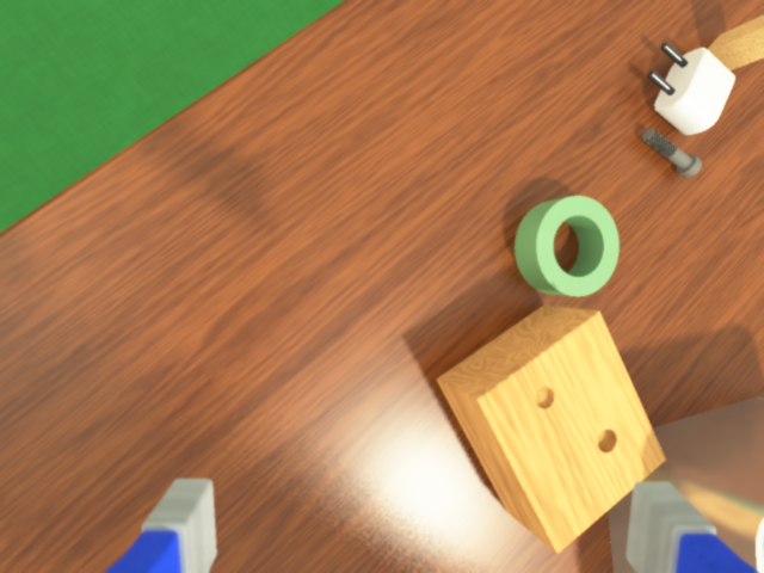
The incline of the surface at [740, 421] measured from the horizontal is 90 deg.
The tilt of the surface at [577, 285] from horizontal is 0 deg.
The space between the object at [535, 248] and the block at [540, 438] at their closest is 6 mm.
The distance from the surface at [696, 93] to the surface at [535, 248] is 132 mm.
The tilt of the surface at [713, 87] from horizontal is 0 deg.
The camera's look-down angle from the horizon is 71 deg.
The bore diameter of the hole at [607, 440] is 12 mm.
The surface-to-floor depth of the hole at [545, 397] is 3 mm.
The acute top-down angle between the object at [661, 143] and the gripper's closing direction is 27 deg.
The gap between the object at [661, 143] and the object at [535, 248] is 58 mm.
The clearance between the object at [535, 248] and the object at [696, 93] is 76 mm.
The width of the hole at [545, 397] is 10 mm.
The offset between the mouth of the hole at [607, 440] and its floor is 6 mm.
